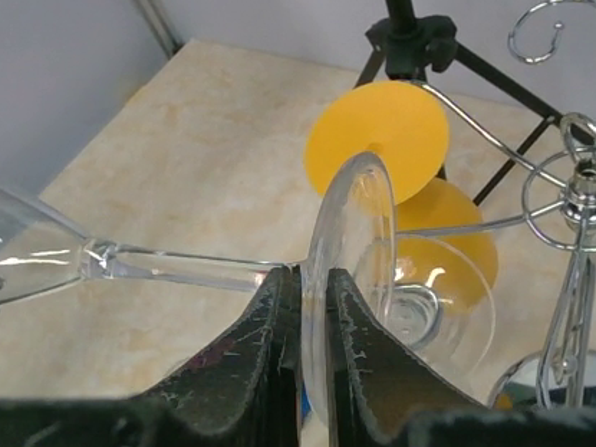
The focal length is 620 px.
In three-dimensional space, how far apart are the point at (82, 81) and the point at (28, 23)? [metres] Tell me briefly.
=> approx 0.123 m
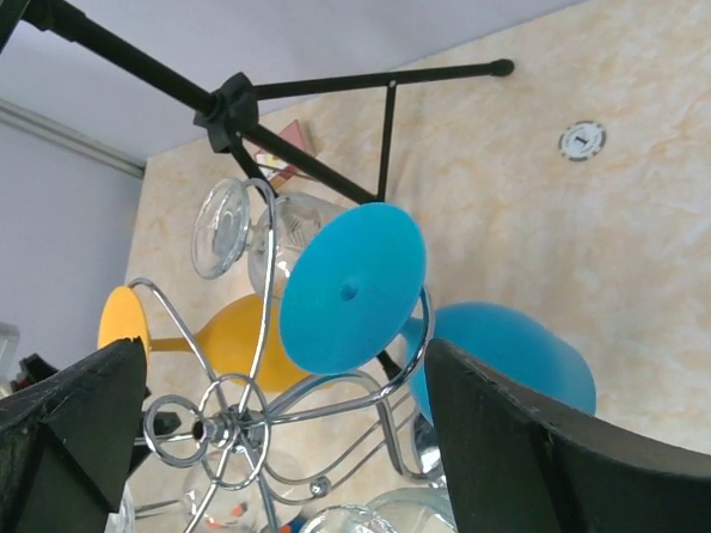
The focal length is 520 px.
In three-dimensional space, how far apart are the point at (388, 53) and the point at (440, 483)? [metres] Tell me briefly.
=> approx 0.504 m
